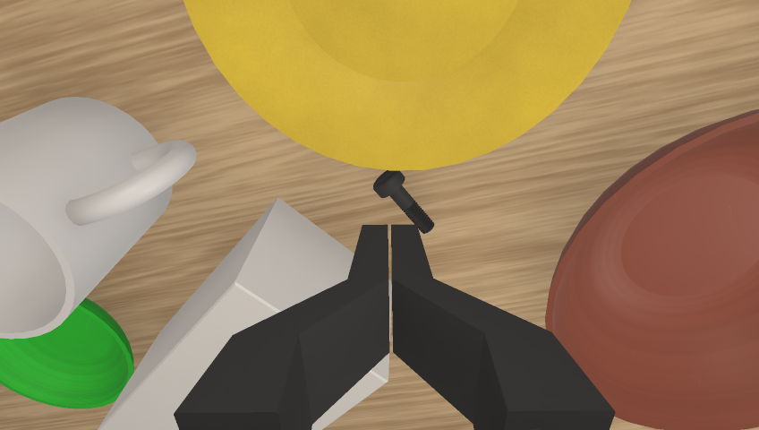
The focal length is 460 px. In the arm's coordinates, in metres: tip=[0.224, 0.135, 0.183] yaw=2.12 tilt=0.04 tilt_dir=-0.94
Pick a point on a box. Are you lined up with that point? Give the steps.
Box: at (233, 304)
Spot straight below the gripper: (396, 125)
Error right in the image ≈ -0.063 m
Error up in the image ≈ -0.051 m
Image right, in the arm's axes = (cos(yaw), sin(yaw)) = (cos(2.12), sin(2.12)) = (-0.522, 0.853)
Image up, in the arm's axes = (-sin(yaw), cos(yaw)) = (-0.853, -0.522)
Move = error right × image right + error up × image up = -0.063 × (-0.522, 0.853) + (-0.051) × (-0.853, -0.522) = (0.076, -0.027) m
Target = tip + move = (0.224, 0.135) + (0.076, -0.027) = (0.300, 0.108) m
Distance to move = √(0.076² + (-0.027)²) = 0.081 m
Lined up (within 0.02 m)? 0.081 ≥ 0.02, so no
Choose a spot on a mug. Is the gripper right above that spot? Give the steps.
Mug: at (48, 193)
Spot straight below the gripper: (396, 125)
Error right in the image ≈ -0.119 m
Error up in the image ≈ -0.003 m
Image right, in the arm's axes = (cos(yaw), sin(yaw)) = (cos(2.12), sin(2.12)) = (-0.522, 0.853)
Image up, in the arm's axes = (-sin(yaw), cos(yaw)) = (-0.853, -0.522)
Move = error right × image right + error up × image up = -0.119 × (-0.522, 0.853) + (-0.003) × (-0.853, -0.522) = (0.065, -0.100) m
Target = tip + move = (0.224, 0.135) + (0.065, -0.100) = (0.289, 0.035) m
Distance to move = √(0.065² + (-0.100)²) = 0.119 m
Lined up (within 0.02 m)? 0.119 ≥ 0.02, so no
